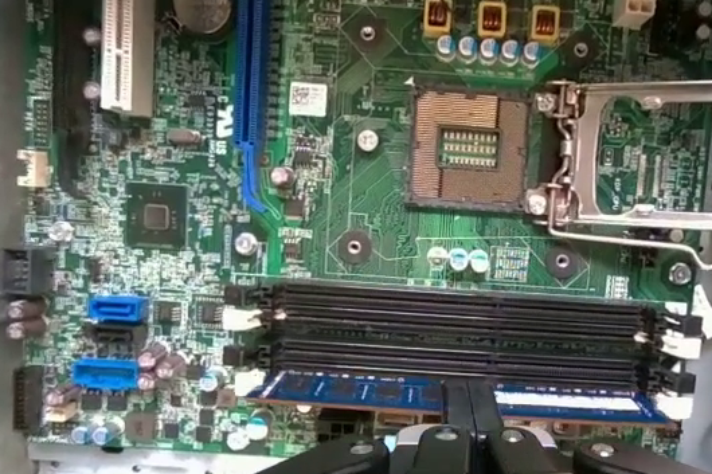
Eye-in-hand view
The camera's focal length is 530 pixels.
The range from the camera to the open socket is 0.186 metres.
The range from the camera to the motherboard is 0.189 metres.
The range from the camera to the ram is 0.178 metres.
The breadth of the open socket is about 0.040 metres.
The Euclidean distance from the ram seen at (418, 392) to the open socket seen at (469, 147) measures 0.086 metres.
